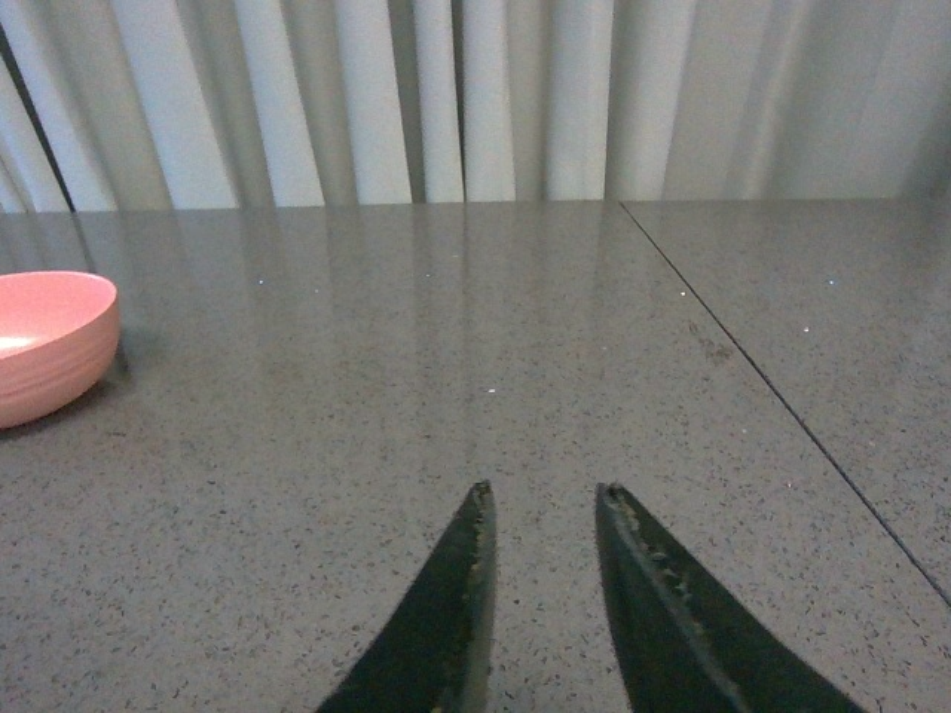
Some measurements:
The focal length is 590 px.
Prompt: How much does the wrist need to advance for the fingertips to be even with the pink bowl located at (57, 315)? Answer in millimetres. Roughly is fine. Say it as you would aloud.
Response: Two hundred seventy-one millimetres

Prompt: What lateral correction lines the TCP up with the pink bowl? Answer in millimetres. Roughly is fine. Say it as you would aloud.
Response: Two hundred eighty-four millimetres left

